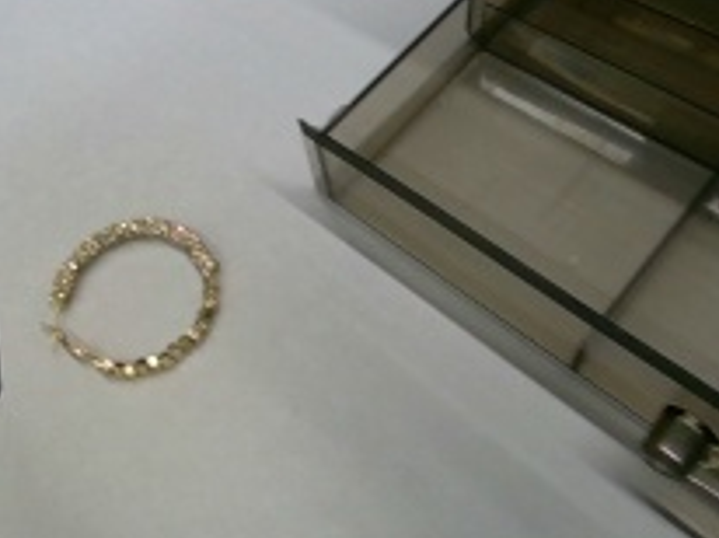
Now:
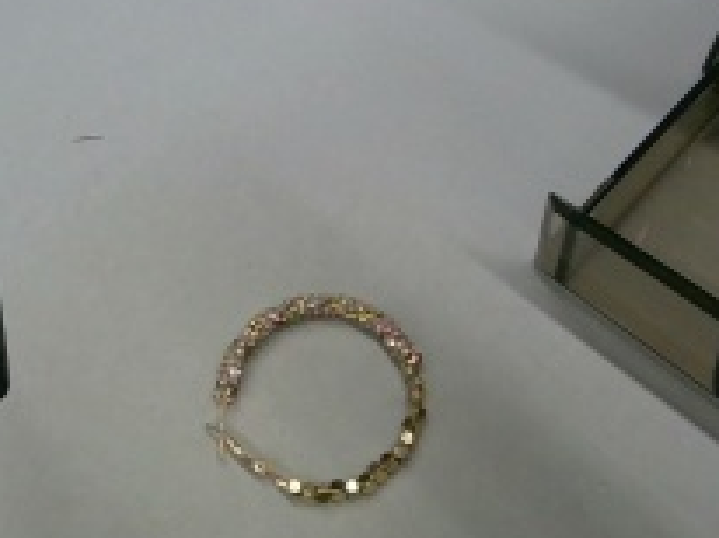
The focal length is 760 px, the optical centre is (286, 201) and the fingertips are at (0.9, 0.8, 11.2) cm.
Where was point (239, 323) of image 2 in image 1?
[74, 245]
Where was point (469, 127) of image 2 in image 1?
[276, 83]
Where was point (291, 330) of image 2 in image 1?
[117, 249]
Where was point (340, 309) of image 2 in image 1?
[156, 229]
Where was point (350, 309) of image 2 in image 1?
[164, 229]
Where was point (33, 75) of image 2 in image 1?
out of view
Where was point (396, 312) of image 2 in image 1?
[201, 230]
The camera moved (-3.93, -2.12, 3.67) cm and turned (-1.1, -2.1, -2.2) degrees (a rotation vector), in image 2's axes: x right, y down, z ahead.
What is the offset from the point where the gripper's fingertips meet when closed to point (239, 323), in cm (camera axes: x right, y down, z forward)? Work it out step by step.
In image 1: (74, 245)
Lens distortion: small
With the camera's turn undone = (74, 245) rotated by (1.1, 2.1, 2.2) degrees = (103, 222)
Shift in x = 103 - 239 = -136 px
Pixels from centre = 103 - 286 = -183 px
Depth = (focal length * move right - pixels from centre * move ahead) / shift = (760 * (-3.93) - (-183) * 3.67) / (-136) = (-2986.8 - (-671.61)) / (-136) = -2315.19 / (-136) = 17.0 cm
Right of the camera = (x - centre x) * depth / focal length = (239 - 286) * 17.0 / 760 = -1.1 cm
Down from the camera = (y - centre y) * depth / focal length = (323 - 201) * 17.0 / 760 = 2.7 cm
Offset = (right, down, depth) - fingertips = (-1.1, 2.7, 17.0) - (0.9, 0.8, 11.2) = (-2.0, 1.9, 5.8) cm
Between the fingers? no
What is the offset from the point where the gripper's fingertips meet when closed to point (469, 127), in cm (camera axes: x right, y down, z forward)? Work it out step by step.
In image 1: (276, 83)
Lens distortion: small
With the camera's turn undone = (276, 83) rotated by (1.1, 2.1, 2.2) degrees = (309, 68)
Shift in x = 309 - 469 = -160 px
Pixels from centre = 309 - 286 = 23 px
Depth = (focal length * move right - pixels from centre * move ahead) / shift = (760 * (-3.93) - 23 * 3.67) / (-160) = (-2986.8 - 84.41) / (-160) = -3071.21 / (-160) = 19.2 cm
Right of the camera = (x - centre x) * depth / focal length = (469 - 286) * 19.2 / 760 = 4.6 cm
Down from the camera = (y - centre y) * depth / focal length = (127 - 201) * 19.2 / 760 = -1.9 cm
Offset = (right, down, depth) - fingertips = (4.6, -1.9, 19.2) - (0.9, 0.8, 11.2) = (3.7, -2.7, 8.0) cm
Between the fingers? no
